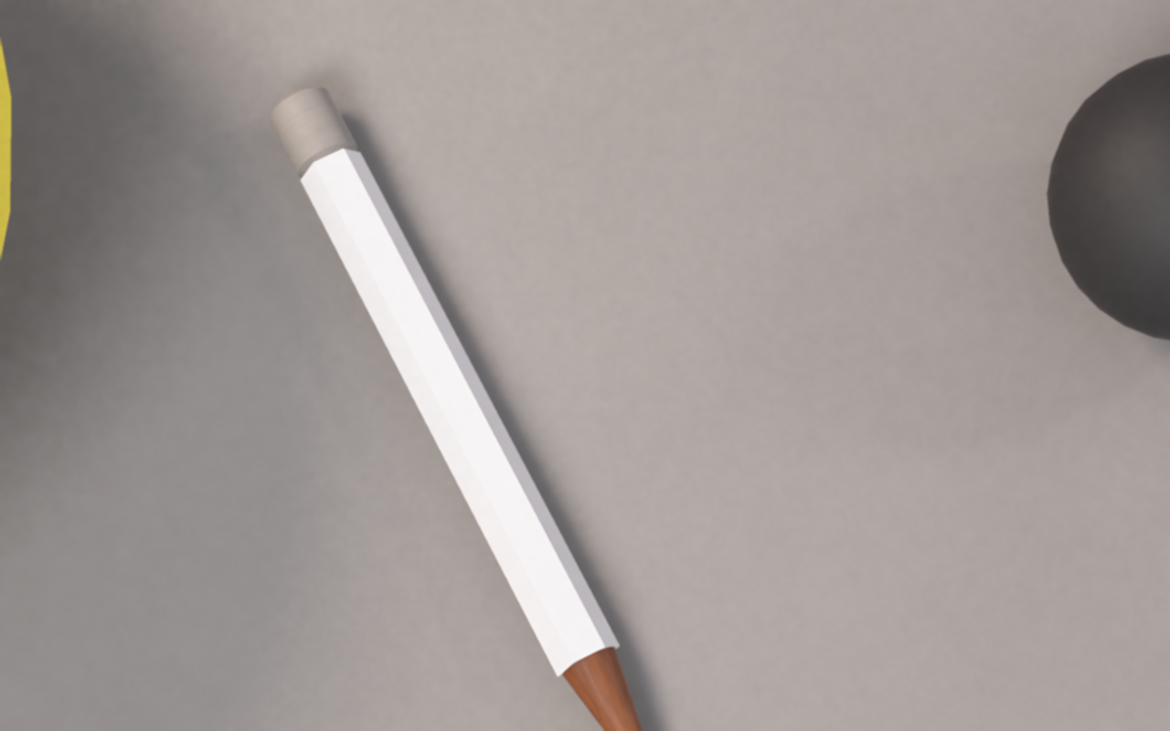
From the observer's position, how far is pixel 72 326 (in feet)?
1.622

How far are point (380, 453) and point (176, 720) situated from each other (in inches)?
1.97

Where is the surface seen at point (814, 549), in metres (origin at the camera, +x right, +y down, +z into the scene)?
(0.034, 0.027, 0.484)

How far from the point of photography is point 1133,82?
470 millimetres

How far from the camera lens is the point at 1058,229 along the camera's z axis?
0.476m

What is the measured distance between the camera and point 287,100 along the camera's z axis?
496 millimetres

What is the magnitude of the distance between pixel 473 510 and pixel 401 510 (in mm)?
12

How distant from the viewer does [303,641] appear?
0.479m

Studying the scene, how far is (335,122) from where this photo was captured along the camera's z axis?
1.626 feet

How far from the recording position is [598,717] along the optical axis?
470 mm

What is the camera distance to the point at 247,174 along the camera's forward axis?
0.502 meters

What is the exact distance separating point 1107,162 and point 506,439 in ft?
0.317

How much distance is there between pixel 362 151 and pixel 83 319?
50 mm

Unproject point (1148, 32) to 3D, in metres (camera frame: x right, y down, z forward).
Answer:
(0.088, -0.052, 0.511)

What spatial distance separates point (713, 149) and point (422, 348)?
57 millimetres

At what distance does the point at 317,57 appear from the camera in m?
0.508

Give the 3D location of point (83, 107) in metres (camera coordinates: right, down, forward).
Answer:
(-0.078, -0.040, 0.506)

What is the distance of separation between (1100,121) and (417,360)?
0.347 feet
